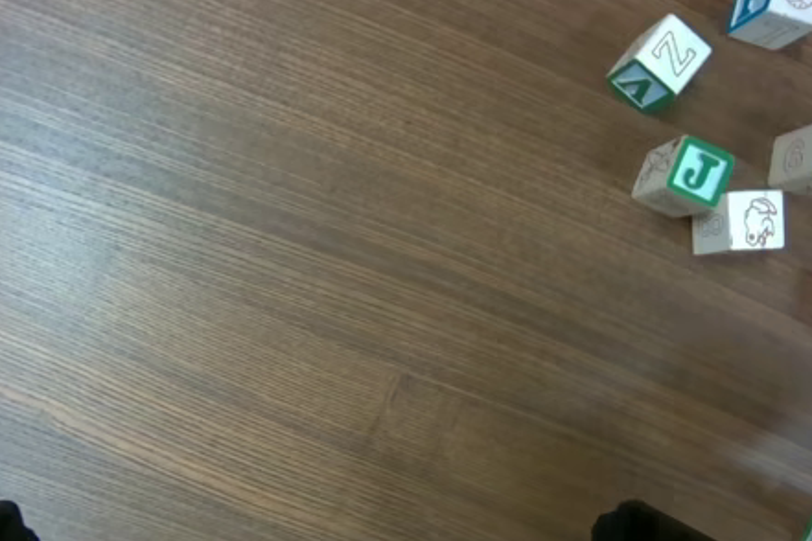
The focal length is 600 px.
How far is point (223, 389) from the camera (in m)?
0.318
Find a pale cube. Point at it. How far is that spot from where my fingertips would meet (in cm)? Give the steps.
Where the fingertips would meet: at (315, 533), depth ≈ 9.5 cm
Pale cube: at (744, 227), depth ≈ 30.8 cm
Ahead = object depth - fingertip depth = 30.8 - 9.5 = 21.3 cm
Right of the fingertips ≈ 22.1 cm
Down from the fingertips ≈ -8.3 cm
Distance = √(ahead² + right² + down²) = √(21.3² + 22.1² + (-8.3)²) = 31.8 cm
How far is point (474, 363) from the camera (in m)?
0.328
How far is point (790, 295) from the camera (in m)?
0.343
